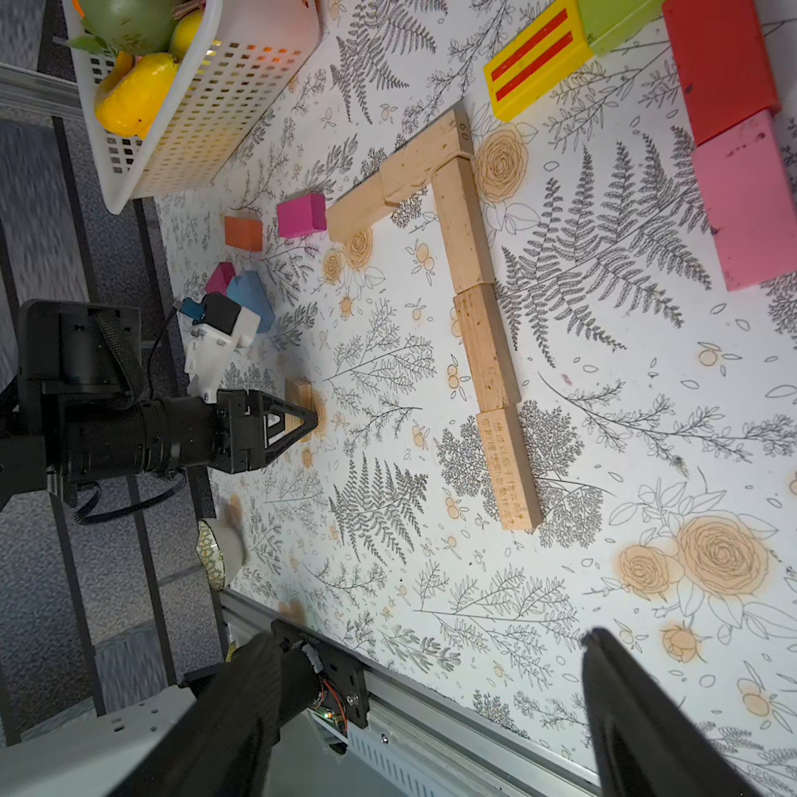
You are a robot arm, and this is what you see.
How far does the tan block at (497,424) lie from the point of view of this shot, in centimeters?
approx. 29.0 cm
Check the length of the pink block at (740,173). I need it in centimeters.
approx. 6.1 cm
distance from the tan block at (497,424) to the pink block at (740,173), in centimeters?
approx. 16.9 cm
